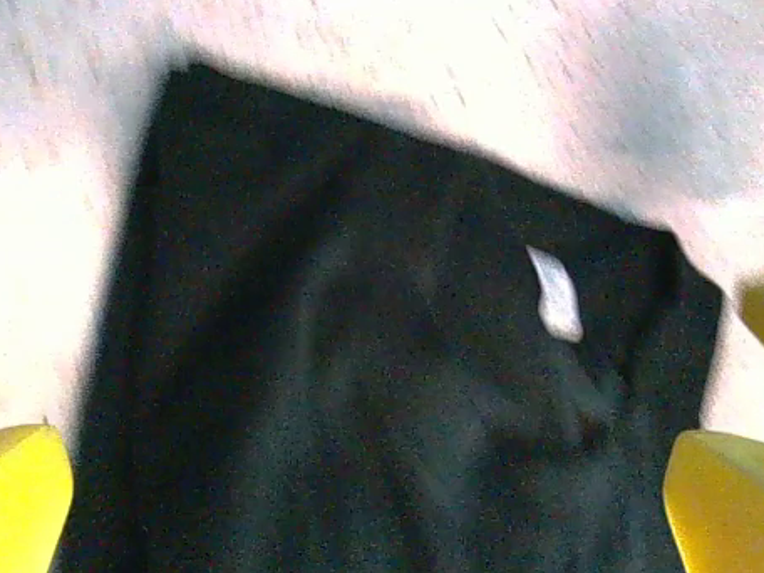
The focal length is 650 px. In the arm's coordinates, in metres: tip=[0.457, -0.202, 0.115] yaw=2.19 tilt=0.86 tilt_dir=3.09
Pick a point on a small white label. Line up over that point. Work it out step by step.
Small white label: pixel (553, 292)
Where the gripper would land: (166, 406)
Gap right in the image ≈ 0.144 m
Gap up in the image ≈ 0.033 m
Image right, in the arm's axes = (cos(yaw), sin(yaw)) = (cos(2.19), sin(2.19)) = (-0.580, 0.814)
Image up, in the arm's axes = (-sin(yaw), cos(yaw)) = (-0.814, -0.580)
Move = gap right × image right + gap up × image up = 0.144 × (-0.580, 0.814) + 0.033 × (-0.814, -0.580) = (-0.110, 0.098) m
Target = tip + move = (0.457, -0.202) + (-0.110, 0.098) = (0.347, -0.104) m
Distance to move = √((-0.110)² + 0.098²) = 0.147 m
Already lined up (within 0.02 m)? 0.147 ≥ 0.02, so no
